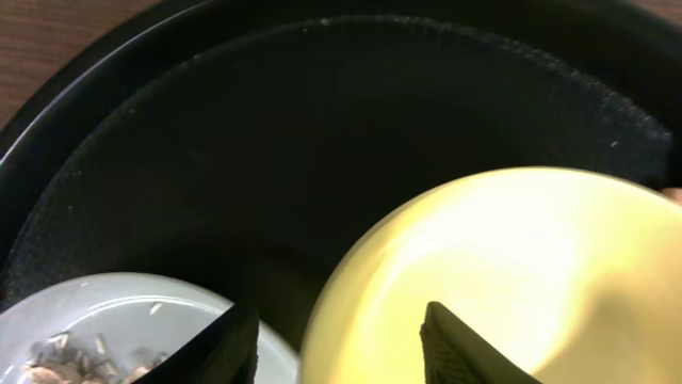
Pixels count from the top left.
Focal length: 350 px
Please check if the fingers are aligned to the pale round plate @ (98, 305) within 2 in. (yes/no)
No.

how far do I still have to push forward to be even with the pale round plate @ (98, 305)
~0.039 m.

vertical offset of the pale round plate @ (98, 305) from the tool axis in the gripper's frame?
Down 0.033 m.

